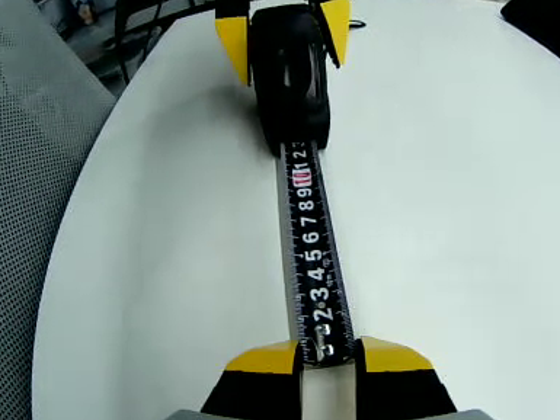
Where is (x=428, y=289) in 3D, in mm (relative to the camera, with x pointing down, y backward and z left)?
(41, -136, -72)

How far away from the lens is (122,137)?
0.825 ft

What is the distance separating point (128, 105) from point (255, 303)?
0.26 m

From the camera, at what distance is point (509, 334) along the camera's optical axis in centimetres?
11.2

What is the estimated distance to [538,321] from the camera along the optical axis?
0.11m

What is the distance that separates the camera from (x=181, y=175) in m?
0.21

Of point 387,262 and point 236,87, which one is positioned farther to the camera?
point 236,87

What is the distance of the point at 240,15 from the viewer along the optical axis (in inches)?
6.45

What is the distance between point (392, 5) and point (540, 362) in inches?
19.44

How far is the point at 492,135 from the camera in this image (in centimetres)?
19.0

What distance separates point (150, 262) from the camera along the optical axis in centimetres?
17.0

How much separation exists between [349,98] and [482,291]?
17.8 cm

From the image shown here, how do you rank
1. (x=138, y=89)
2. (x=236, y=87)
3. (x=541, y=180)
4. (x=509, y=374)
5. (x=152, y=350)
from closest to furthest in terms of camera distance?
(x=509, y=374) < (x=152, y=350) < (x=541, y=180) < (x=236, y=87) < (x=138, y=89)

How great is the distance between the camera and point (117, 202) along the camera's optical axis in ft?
0.67

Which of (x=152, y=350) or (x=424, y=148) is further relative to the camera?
(x=424, y=148)

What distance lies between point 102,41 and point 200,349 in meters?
1.22

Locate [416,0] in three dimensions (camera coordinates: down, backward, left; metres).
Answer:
(-0.357, -0.397, -0.221)

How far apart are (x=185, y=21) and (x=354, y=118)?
412 mm

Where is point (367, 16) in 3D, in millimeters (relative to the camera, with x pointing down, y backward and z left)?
(-266, -351, -113)

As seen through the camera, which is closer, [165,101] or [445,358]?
[445,358]

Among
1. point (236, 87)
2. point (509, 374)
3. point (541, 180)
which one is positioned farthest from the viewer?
point (236, 87)

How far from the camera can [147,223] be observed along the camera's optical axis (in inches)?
7.38

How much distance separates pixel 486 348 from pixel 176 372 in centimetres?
14.9
